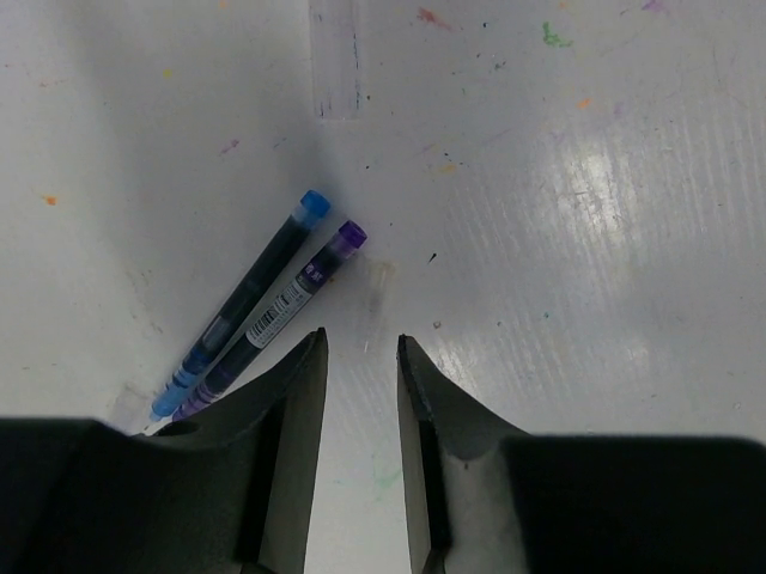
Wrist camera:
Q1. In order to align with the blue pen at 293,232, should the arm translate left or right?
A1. left

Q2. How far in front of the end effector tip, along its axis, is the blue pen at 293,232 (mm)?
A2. 37 millimeters

